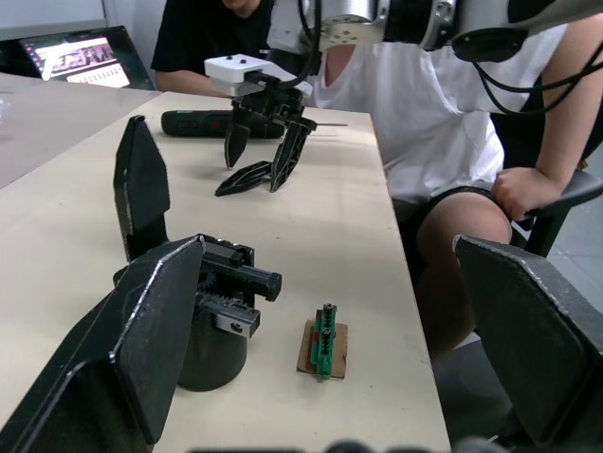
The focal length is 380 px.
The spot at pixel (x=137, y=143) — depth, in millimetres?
Somewhere near 159 mm.
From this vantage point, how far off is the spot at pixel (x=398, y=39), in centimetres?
35.6 cm or so.
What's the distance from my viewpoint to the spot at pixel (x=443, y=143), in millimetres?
About 809 mm.
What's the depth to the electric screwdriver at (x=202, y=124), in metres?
I'd say 0.500 m.
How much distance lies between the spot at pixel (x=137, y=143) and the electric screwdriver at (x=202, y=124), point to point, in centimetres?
About 36.2 cm, straight-line.
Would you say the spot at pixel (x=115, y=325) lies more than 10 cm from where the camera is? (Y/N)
N
